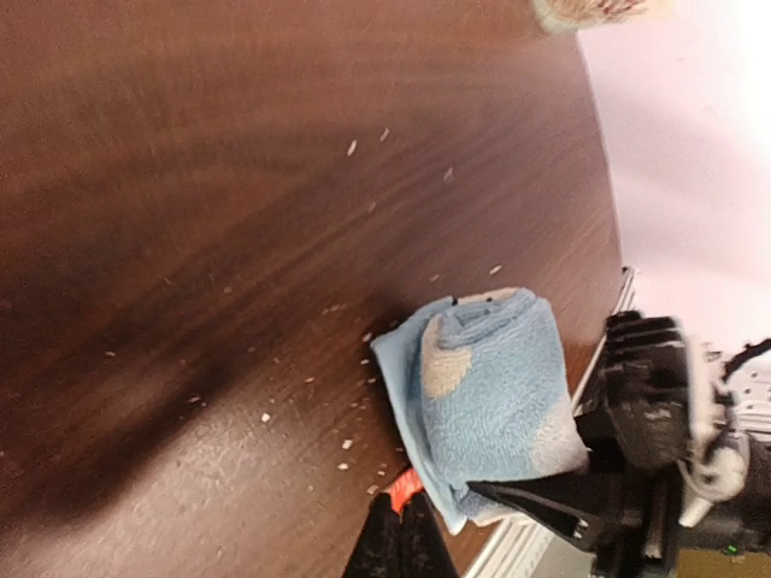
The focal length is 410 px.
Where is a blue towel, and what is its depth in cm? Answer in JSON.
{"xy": [472, 367], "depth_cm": 14.1}
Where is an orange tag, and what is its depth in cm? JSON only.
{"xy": [411, 481], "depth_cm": 19.1}
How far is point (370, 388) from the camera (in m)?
0.17
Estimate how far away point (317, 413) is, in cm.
14.9
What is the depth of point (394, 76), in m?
0.17
